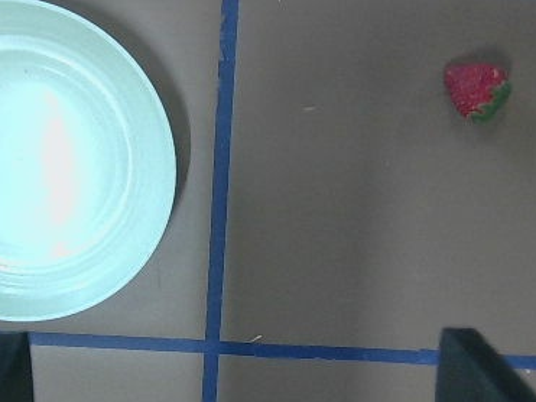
- Relative to the red strawberry at x=480, y=88, is a leftward gripper move in the camera view a move away from or toward it?
- away from
- If a hook dragged the red strawberry at x=480, y=88 horizontally until it reached the nearer side edge of the picture, would it move right or left?
- right
